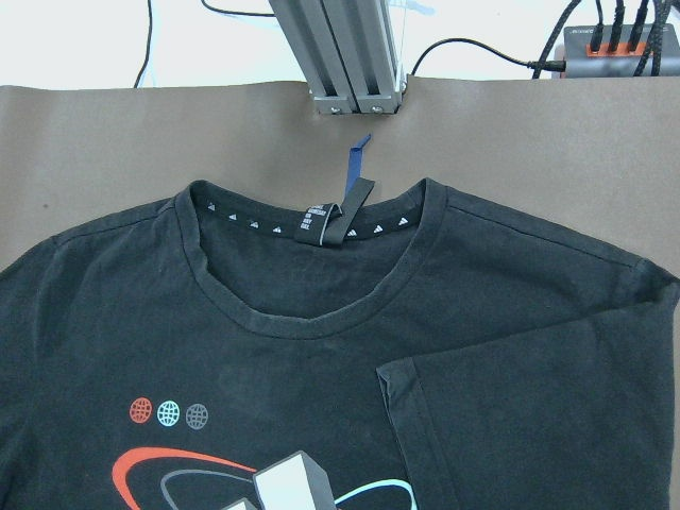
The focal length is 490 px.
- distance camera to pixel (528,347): 32 cm
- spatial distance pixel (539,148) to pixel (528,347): 14 cm
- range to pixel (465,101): 37 cm
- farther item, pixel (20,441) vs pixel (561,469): Pixel (20,441)
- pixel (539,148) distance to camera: 35 cm
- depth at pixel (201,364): 36 cm
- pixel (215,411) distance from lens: 35 cm
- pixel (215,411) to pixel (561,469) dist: 23 cm
